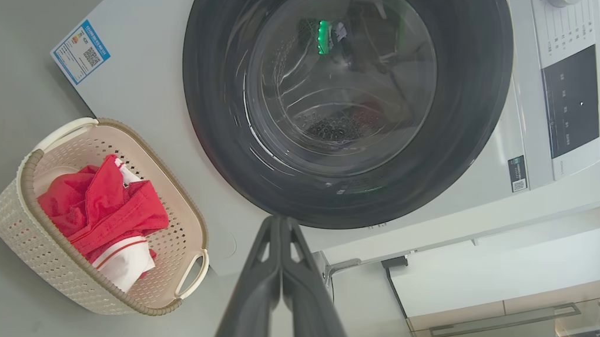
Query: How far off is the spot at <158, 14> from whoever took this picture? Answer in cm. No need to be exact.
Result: 42 centimetres
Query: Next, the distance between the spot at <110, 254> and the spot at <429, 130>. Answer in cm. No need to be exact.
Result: 48 centimetres
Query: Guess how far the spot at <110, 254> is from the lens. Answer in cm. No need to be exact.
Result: 38 centimetres
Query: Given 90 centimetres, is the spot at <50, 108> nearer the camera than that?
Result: Yes
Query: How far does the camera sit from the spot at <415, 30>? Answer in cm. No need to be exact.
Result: 39 centimetres
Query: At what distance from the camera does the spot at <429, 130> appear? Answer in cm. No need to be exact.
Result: 42 centimetres
